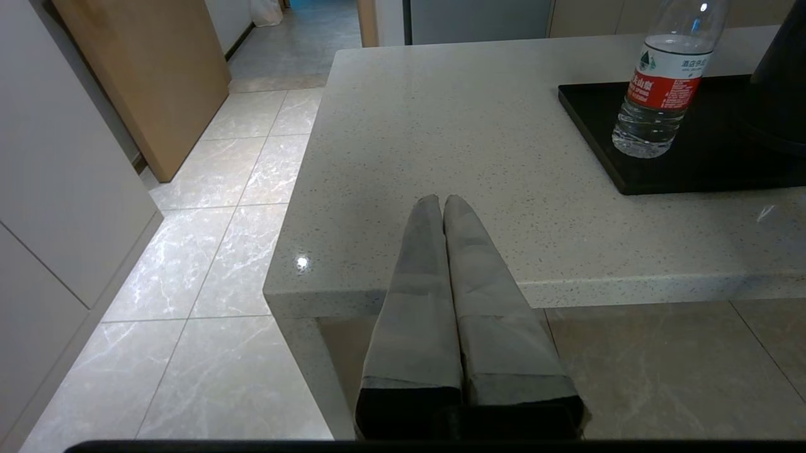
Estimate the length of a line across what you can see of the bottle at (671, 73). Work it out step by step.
Actual span ≈ 6.4 cm
Opposite edges: (638, 59), (696, 85)
Apparent span = √((696 - 638)² + (85 - 59)²) = 64 px
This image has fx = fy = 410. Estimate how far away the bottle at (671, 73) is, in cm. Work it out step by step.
Distance from the camera = focal length × actual span / apparent span = 410 × 6.4 / 64 = 41.0 cm
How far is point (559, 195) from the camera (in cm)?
45.0
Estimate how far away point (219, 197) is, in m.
1.92
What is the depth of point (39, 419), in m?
1.18
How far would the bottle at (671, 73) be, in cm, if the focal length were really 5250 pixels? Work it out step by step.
Distance from the camera = focal length × actual span / apparent span = 5250 × 6.4 / 64 = 525.0 cm
